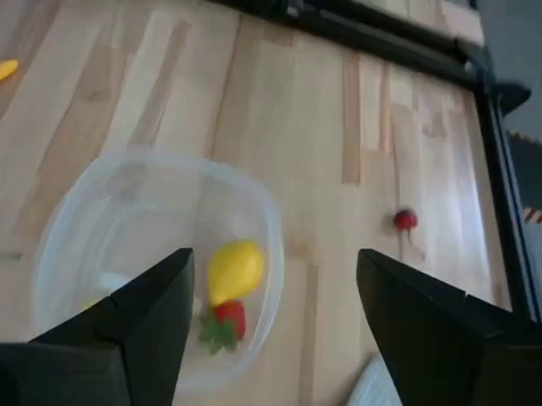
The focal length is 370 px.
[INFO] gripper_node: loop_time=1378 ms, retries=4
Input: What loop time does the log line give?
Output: 1378 ms
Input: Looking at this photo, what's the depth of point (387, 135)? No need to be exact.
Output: 456 mm.
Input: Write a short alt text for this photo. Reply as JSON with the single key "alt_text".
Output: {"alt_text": "A robot gripper over a wooden table with a clear container holding a yellow fruit and a strawberry"}
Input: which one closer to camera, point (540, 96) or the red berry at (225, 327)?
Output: The red berry at (225, 327).
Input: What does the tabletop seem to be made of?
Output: It seems to be made of light-coloured wood strips.
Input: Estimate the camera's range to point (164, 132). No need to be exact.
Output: 357 mm.
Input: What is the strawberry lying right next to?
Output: a yellow lemon-like fruit
